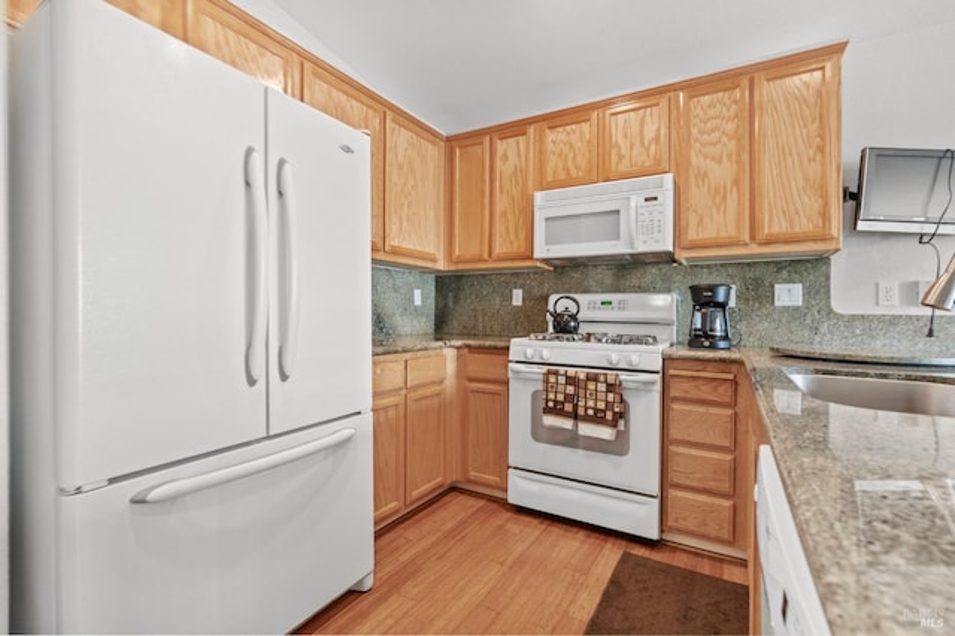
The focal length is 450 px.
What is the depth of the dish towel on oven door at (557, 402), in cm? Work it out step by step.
Endpoints: (560, 368), (558, 428)
Actual span ≈ 29.8 cm
Apparent span = √((560 − 558)² + (428 − 368)²) = 60 px
Depth = focal length × actual span ÷ apparent span = 450 × 29.8 ÷ 60 = 223.5 cm
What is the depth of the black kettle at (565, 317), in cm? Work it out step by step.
Endpoints: (564, 294), (563, 334)
Actual span ≈ 23.6 cm
Apparent span = √((564 − 563)² + (334 − 294)²) = 40 px
Depth = focal length × actual span ÷ apparent span = 450 × 23.6 ÷ 40 = 265.5 cm
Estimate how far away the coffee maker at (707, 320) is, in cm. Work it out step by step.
Endpoints: (710, 283), (710, 348)
Actual span ≈ 32.3 cm
Apparent span = 348 − 283 = 65 px
Depth = focal length × actual span ÷ apparent span = 450 × 32.3 ÷ 65 = 223.6 cm
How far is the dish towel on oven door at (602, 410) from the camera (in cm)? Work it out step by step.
Endpoints: (600, 371), (600, 439)
Actual span ≈ 32.2 cm
Apparent span = 439 − 371 = 68 px
Depth = focal length × actual span ÷ apparent span = 450 × 32.2 ÷ 68 = 213.1 cm
